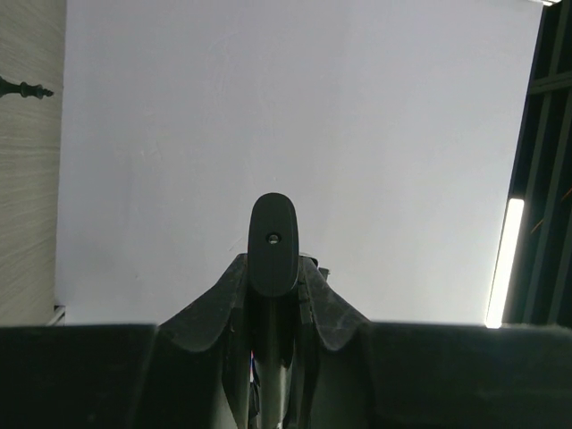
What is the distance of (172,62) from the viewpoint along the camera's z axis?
679 millimetres

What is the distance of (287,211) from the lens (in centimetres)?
11.7

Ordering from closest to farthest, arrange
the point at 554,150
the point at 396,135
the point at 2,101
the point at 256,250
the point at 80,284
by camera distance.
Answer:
the point at 256,250
the point at 2,101
the point at 80,284
the point at 396,135
the point at 554,150

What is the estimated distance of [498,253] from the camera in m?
0.890

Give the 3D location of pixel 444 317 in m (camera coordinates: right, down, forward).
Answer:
(0.362, 0.236, 0.885)

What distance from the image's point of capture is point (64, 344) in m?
0.033

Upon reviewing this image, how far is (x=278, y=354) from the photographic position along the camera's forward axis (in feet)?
0.381

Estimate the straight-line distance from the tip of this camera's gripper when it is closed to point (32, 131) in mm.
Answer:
541

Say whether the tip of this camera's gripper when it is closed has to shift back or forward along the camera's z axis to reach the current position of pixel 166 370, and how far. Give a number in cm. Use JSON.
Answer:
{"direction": "back", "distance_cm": 10.8}

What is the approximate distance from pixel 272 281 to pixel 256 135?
2.138 ft

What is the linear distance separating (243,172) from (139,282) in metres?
0.291

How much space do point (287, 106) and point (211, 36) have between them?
0.184 metres

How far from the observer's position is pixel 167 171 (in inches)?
27.90

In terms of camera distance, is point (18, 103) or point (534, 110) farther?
point (534, 110)

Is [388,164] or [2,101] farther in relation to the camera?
[388,164]

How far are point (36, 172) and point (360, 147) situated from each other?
0.568m

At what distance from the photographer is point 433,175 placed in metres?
0.822

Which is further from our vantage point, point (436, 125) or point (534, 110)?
point (534, 110)

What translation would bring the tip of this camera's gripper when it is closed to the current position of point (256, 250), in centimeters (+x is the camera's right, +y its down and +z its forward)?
(-0.2, -0.8, -3.9)

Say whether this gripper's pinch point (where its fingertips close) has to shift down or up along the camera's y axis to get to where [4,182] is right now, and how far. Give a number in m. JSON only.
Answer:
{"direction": "up", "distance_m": 0.059}

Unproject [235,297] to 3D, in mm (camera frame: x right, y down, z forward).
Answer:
(-13, 21, 98)

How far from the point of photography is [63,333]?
33 millimetres

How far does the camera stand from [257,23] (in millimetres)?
699

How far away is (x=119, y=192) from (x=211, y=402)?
2.321ft

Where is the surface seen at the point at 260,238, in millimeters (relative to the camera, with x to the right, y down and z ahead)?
(-7, 7, 112)

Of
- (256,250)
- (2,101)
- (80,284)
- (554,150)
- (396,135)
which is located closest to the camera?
(256,250)

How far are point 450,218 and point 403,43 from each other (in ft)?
1.239
